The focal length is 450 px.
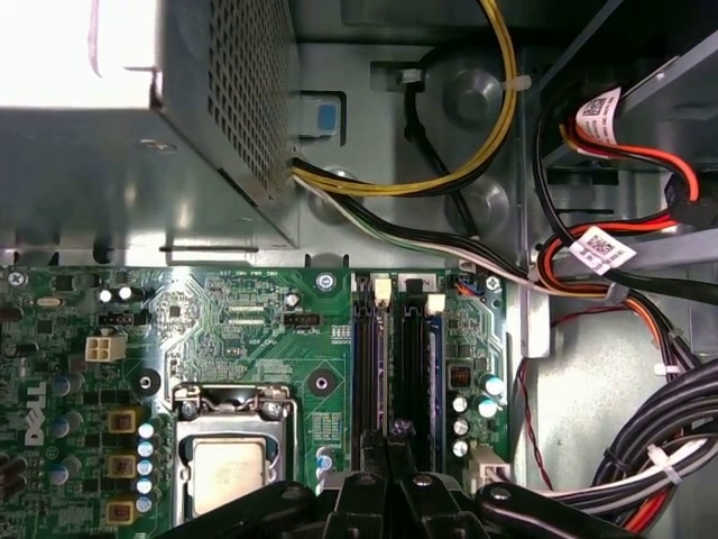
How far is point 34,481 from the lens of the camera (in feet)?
0.610

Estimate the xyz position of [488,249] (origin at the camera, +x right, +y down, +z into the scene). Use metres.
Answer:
(0.056, -0.010, 0.191)

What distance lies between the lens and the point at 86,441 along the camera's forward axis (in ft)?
0.615

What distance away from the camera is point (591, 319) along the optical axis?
0.700ft

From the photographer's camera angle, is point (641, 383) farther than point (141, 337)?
Yes

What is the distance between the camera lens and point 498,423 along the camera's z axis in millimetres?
188

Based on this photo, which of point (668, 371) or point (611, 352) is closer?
point (668, 371)

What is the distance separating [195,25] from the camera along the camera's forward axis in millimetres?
67

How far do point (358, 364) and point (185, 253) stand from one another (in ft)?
0.300

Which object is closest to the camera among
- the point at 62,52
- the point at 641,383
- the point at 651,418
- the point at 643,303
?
the point at 62,52

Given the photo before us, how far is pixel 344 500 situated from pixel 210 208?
78mm

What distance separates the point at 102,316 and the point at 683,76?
22.0cm

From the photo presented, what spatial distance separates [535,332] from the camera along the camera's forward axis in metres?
0.201

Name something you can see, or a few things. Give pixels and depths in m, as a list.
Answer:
- metal power supply box (135,146): 0.067 m

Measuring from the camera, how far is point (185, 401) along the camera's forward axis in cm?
18.6

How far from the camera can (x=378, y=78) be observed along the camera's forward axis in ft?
0.694

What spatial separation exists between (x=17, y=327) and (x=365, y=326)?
0.150 m

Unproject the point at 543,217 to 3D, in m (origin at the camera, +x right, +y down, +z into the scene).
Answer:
(0.085, -0.026, 0.204)
